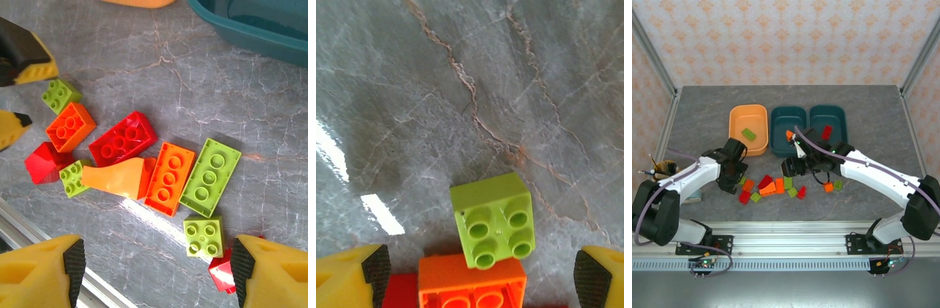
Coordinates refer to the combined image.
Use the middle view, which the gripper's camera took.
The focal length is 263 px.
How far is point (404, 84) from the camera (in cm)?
9.7
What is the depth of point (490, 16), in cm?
9.3
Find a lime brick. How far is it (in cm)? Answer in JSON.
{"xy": [494, 220], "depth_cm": 10.6}
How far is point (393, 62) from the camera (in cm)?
9.3
